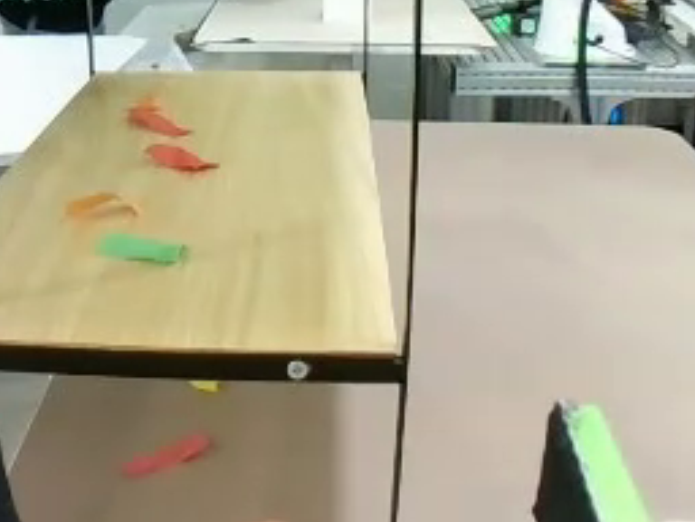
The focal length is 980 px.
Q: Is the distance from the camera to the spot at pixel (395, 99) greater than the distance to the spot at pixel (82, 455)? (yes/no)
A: Yes.
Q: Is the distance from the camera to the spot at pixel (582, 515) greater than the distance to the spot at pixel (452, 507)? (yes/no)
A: No.
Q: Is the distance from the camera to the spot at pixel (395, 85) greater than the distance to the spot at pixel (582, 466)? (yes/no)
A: Yes.
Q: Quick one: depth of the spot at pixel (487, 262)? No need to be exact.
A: Approximately 79 cm.
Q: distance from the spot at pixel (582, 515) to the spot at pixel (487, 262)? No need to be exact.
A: Approximately 68 cm.
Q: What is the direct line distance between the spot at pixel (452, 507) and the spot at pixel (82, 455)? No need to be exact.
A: Approximately 21 cm.
